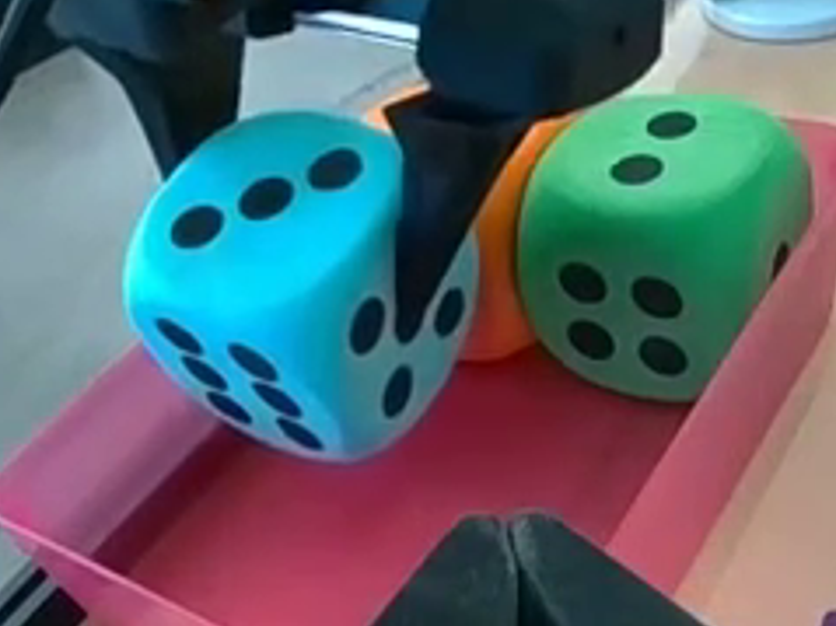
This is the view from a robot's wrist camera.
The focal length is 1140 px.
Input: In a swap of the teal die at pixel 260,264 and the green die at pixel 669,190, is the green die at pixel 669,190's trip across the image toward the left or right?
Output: Left.
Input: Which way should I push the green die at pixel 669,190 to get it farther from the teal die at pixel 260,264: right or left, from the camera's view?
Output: Right.
